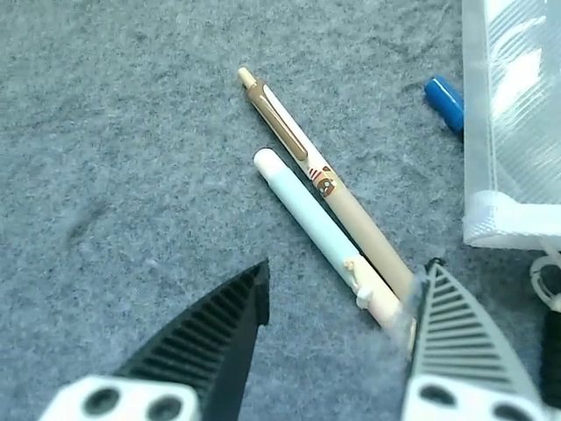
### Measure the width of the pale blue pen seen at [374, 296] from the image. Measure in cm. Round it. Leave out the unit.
1

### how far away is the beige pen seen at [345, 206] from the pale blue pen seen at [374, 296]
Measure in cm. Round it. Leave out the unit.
4

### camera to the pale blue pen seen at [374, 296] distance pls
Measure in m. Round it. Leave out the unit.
0.15

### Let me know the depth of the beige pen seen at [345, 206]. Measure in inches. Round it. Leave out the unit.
7

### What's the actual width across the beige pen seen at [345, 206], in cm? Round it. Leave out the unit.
1

